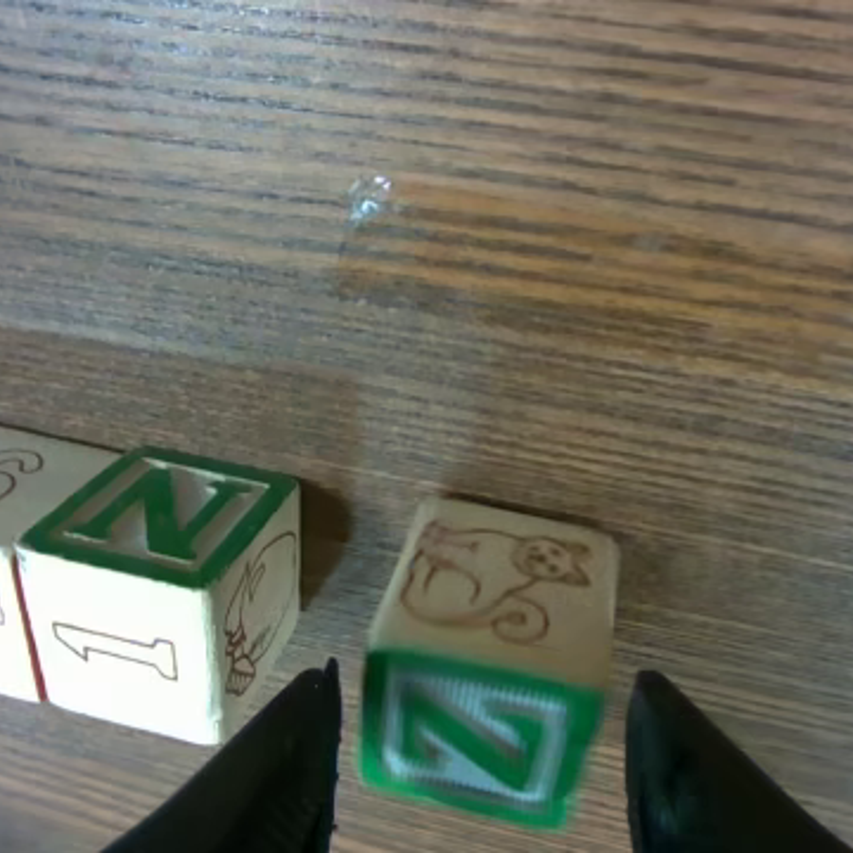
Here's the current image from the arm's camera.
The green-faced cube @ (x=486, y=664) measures 2.9 centimetres across.
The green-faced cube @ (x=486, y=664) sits 9.3 centimetres from the camera.
